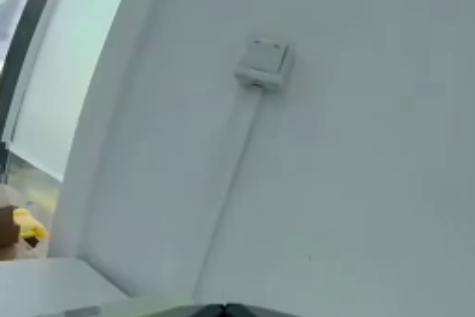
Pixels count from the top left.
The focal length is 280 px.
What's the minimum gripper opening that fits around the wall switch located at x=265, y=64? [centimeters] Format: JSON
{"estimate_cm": 8.3}
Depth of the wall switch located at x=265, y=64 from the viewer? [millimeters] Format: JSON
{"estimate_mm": 456}
